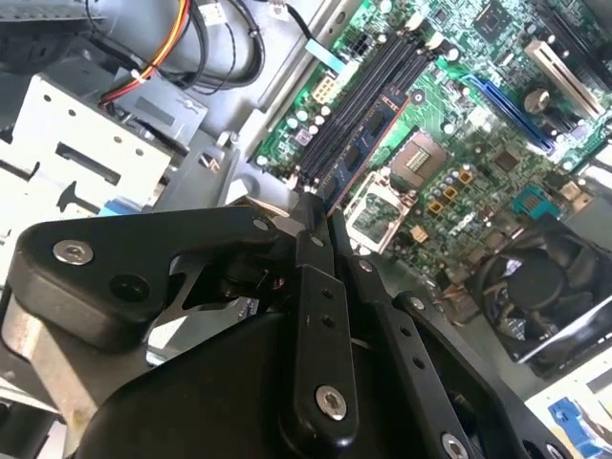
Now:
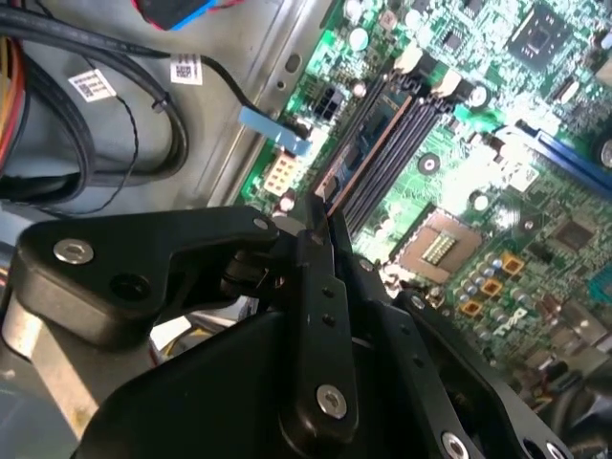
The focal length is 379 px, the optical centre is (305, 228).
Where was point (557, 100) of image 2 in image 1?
[500, 64]
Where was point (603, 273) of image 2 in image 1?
[523, 193]
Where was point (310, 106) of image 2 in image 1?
[348, 47]
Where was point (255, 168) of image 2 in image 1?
[306, 85]
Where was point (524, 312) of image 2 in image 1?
[470, 218]
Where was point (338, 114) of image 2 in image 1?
[366, 54]
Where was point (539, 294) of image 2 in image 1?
[481, 204]
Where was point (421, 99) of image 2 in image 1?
[418, 51]
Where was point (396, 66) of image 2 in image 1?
[406, 25]
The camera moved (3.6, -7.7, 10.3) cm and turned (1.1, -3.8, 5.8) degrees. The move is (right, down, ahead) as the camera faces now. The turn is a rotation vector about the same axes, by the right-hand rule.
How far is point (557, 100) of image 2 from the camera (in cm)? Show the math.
Same point in image 1: (500, 64)
Lens distortion: small
Corrected for the turn = (500, 64) rotated by (-1.1, 3.8, -5.8) degrees = (513, 46)
Parallax in y = 46 − 100 = -54 px
Pixels from centre = 46 − 228 = -182 px
Depth = (focal length × move down − pixels from centre × move ahead) / parallax = (379 × (-7.7) − (-182) × 10.3) / (-54) = (-2918.3 − (-1874.6)) / (-54) = -1043.7 / (-54) = 19.3 cm
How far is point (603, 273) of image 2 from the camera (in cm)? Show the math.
Same point in image 1: (523, 193)
Lens distortion: small
Corrected for the turn = (523, 193) rotated by (-1.1, 3.8, -5.8) degrees = (553, 175)
Parallax in y = 175 − 273 = -98 px
Pixels from centre = 175 − 228 = -53 px
Depth = (focal length × move down − pixels from centre × move ahead) / parallax = (379 × (-7.7) − (-53) × 10.3) / (-98) = (-2918.3 − (-545.9)) / (-98) = -2372.4 / (-98) = 24.2 cm
